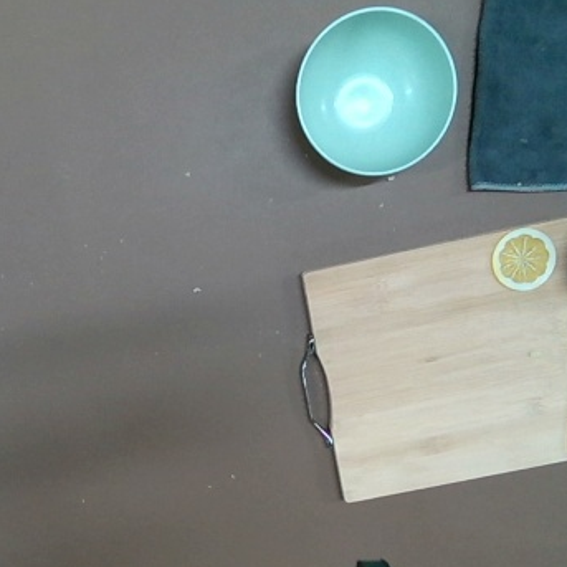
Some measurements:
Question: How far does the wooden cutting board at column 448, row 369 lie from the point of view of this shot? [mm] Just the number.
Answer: 614

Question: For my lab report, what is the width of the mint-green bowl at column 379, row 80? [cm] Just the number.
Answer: 13.5

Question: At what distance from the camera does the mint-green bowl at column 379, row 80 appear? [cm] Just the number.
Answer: 56.4

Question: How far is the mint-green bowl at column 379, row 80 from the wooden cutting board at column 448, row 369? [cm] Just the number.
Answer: 27.5

